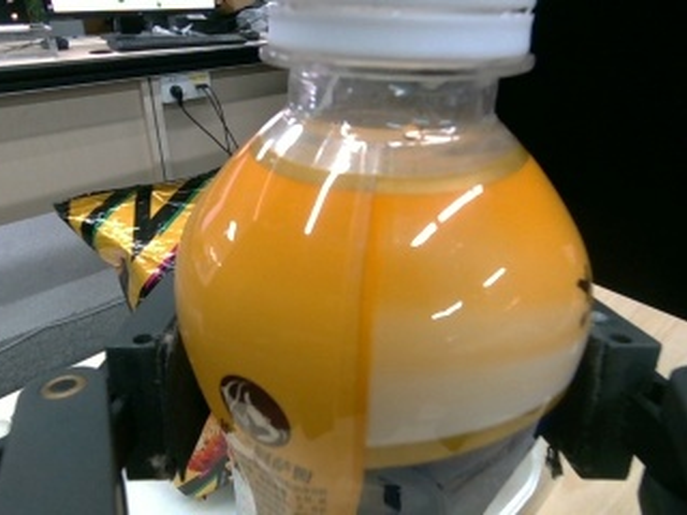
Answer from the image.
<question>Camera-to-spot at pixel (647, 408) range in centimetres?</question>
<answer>About 7 centimeters</answer>
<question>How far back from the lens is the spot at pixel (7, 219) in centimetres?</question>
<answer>About 129 centimeters</answer>
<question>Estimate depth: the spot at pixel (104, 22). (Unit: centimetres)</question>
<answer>About 163 centimeters</answer>
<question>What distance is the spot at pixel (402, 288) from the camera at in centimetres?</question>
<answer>About 6 centimeters</answer>
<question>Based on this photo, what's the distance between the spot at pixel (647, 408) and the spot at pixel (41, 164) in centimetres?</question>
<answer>About 156 centimeters</answer>
